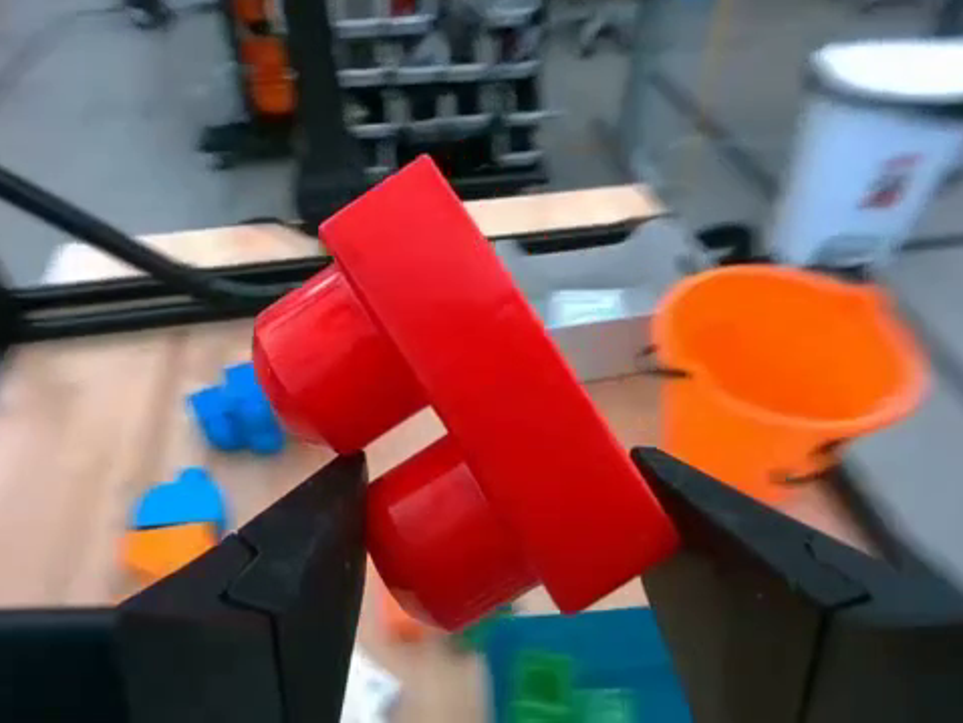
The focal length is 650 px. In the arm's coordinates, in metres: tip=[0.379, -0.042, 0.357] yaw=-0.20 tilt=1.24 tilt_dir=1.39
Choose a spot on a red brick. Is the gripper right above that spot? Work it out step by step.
Red brick: pixel (462, 452)
Spot straight below the gripper: (496, 475)
Offset right in the image ≈ -0.006 m
Offset up in the image ≈ -0.012 m (as if seen from straight overhead; perspective puts the point's pixel above the landing spot)
Image right, in the arm's axes = (cos(yaw), sin(yaw)) = (cos(-0.20), sin(-0.20)) = (0.980, -0.199)
Image up, in the arm's axes = (-sin(yaw), cos(yaw)) = (0.199, 0.980)
Move = offset right × image right + offset up × image up = -0.006 × (0.980, -0.199) + (-0.012) × (0.199, 0.980) = (-0.008, -0.011) m
Goal = tip + move = (0.379, -0.042) + (-0.008, -0.011) = (0.371, -0.053) m
Distance to move = √((-0.008)² + (-0.011)²) = 0.014 m
Lined up (within 0.02 m)? 0.014 < 0.02, so yes
